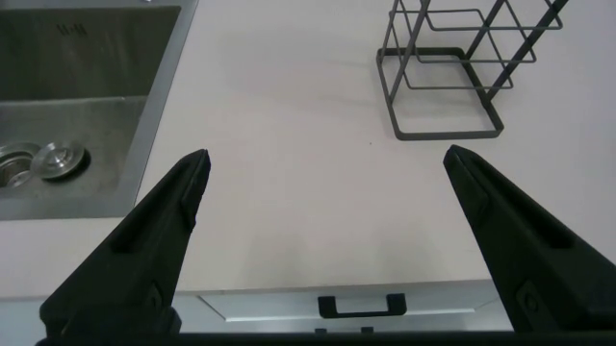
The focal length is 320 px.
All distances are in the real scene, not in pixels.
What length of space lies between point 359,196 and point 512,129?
0.203 meters

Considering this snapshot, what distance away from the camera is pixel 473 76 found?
397mm

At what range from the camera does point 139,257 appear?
7.8 cm

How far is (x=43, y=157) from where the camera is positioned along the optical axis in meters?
0.545

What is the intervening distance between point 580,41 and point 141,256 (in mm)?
619

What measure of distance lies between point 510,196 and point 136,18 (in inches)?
23.74

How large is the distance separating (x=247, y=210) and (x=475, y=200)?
21.8cm

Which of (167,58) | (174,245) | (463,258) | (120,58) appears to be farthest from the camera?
(120,58)

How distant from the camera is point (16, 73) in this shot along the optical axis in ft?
1.927

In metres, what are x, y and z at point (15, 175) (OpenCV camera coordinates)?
(-0.508, -0.002, 0.545)

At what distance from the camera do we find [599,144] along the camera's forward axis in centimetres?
34.9

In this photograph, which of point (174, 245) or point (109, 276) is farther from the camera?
point (174, 245)

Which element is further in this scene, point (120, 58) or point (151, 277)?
point (120, 58)

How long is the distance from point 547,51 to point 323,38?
0.319 metres

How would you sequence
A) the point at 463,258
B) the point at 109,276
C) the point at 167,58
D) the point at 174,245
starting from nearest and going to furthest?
the point at 109,276, the point at 174,245, the point at 463,258, the point at 167,58

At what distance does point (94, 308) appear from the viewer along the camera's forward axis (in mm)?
66

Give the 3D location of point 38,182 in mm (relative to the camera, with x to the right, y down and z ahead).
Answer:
(-460, 9, 534)

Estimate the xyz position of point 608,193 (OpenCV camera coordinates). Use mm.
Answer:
(302, 17, 311)

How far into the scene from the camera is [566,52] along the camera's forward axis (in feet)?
1.445

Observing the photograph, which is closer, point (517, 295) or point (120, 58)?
point (517, 295)

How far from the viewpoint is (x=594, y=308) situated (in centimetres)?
6.5

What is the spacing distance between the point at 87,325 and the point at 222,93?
346mm

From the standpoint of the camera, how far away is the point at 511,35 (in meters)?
0.474
